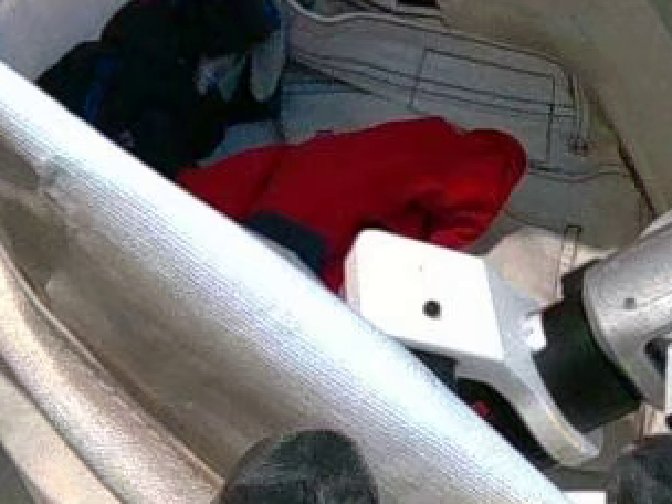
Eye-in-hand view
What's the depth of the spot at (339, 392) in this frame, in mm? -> 120mm
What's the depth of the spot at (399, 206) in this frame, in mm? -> 432mm
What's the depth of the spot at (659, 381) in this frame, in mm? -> 264mm
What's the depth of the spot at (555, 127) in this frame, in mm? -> 496mm
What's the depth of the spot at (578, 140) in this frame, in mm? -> 493mm
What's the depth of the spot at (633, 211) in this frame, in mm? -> 476mm
